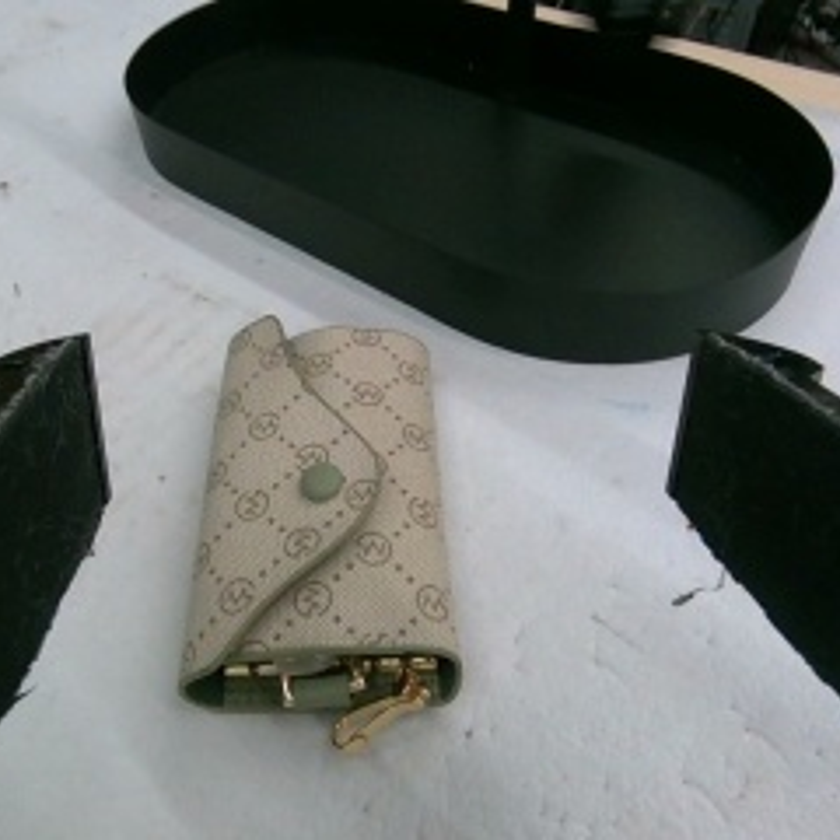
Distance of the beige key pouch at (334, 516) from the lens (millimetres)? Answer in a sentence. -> The depth of the beige key pouch at (334, 516) is 176 millimetres.
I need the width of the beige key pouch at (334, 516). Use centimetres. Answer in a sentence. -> The real-world width of the beige key pouch at (334, 516) is close to 5.8 centimetres.
